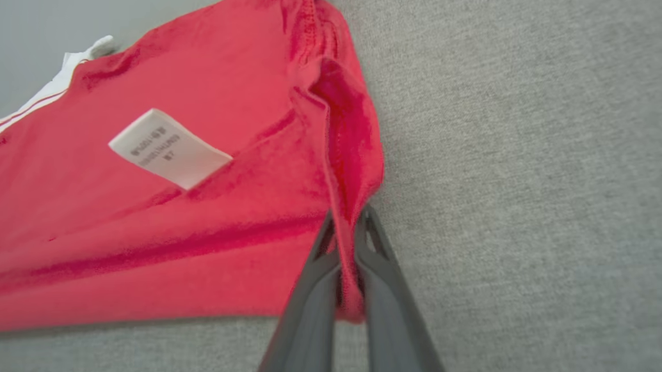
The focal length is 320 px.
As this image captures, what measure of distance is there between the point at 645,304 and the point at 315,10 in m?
0.20

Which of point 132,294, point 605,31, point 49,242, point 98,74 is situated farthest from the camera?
point 98,74

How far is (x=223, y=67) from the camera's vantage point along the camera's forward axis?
0.683 ft

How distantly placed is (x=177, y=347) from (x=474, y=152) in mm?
153

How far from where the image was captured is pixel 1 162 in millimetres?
279

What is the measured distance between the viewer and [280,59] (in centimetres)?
18.8

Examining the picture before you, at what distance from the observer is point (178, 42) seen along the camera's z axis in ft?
0.82

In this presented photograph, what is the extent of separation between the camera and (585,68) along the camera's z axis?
0.12m

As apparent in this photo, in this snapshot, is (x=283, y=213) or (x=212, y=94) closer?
(x=283, y=213)

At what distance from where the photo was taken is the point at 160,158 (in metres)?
0.13

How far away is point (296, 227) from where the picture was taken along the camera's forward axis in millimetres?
137

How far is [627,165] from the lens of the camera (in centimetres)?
10.3

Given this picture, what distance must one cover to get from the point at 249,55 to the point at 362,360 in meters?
0.18

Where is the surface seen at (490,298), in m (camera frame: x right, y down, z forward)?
(0.053, 0.038, 0.104)

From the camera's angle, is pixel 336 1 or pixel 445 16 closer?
pixel 445 16

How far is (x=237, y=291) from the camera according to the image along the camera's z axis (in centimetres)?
13.3

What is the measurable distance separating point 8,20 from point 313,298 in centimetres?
103.8

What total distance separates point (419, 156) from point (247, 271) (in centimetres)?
8.8

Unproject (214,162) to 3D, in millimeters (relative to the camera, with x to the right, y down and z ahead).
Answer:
(-56, -11, 153)

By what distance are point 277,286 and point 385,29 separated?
146mm

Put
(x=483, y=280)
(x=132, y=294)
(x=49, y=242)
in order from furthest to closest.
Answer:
1. (x=49, y=242)
2. (x=132, y=294)
3. (x=483, y=280)

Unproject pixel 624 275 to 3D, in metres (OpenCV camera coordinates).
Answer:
(0.090, 0.028, 0.093)
